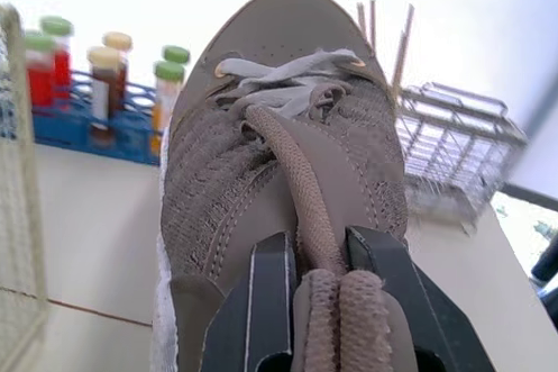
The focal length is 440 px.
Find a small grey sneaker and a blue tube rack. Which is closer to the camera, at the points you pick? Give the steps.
Small grey sneaker: pixel (281, 144), depth ≈ 11.0 cm
Blue tube rack: pixel (61, 125), depth ≈ 49.8 cm
Depths: 11.0 < 49.8
Closer: small grey sneaker
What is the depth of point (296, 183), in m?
0.10
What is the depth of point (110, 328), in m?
0.34
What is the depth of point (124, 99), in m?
0.51
